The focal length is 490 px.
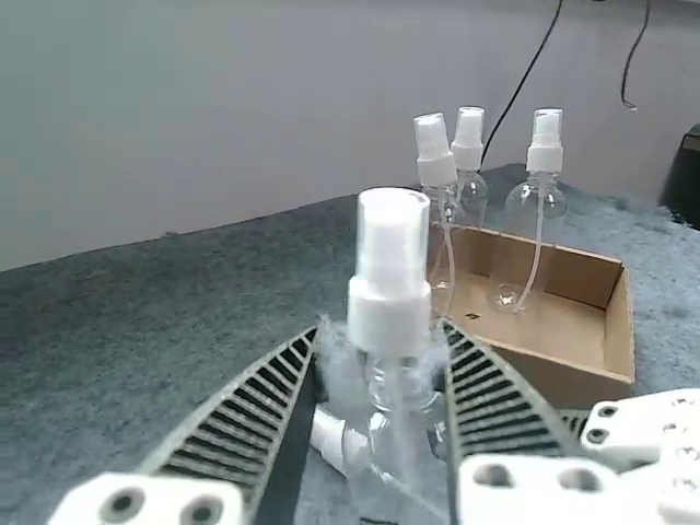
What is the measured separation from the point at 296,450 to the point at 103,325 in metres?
0.294

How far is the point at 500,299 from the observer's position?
38.2 cm

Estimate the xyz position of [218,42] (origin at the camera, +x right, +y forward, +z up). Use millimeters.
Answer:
(-109, 409, 181)

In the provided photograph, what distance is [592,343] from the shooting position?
1.168 ft

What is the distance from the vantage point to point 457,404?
0.099 metres

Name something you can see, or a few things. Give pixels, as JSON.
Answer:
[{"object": "spray bottle", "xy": [391, 439]}]

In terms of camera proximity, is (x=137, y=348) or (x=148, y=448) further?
(x=137, y=348)

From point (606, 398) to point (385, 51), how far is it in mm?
394

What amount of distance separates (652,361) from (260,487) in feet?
1.174

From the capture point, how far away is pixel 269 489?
85mm

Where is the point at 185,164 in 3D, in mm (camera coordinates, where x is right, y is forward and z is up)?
(-145, 436, 85)

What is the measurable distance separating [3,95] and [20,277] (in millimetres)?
140

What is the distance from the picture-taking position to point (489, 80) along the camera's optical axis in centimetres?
61.9

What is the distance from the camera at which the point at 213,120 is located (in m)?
0.435

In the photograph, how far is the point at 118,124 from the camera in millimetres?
390

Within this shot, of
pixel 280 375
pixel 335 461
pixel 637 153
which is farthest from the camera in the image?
pixel 637 153

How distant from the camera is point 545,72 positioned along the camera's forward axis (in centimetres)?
66.0

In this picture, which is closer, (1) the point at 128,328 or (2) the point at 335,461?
(2) the point at 335,461
